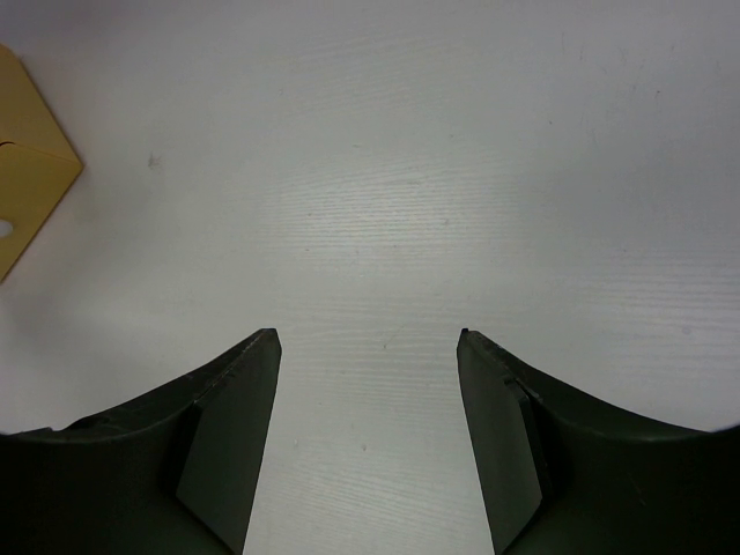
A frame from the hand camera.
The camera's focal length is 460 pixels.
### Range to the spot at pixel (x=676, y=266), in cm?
23.7 cm, roughly.

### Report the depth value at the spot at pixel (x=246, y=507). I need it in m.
The depth is 0.114 m.

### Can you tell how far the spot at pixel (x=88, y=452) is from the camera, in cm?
The camera is 5.1 cm from the spot at pixel (x=88, y=452).

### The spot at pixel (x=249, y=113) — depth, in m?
Depth: 0.365 m.

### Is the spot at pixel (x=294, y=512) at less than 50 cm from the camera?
Yes

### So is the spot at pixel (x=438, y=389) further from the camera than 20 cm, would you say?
Yes

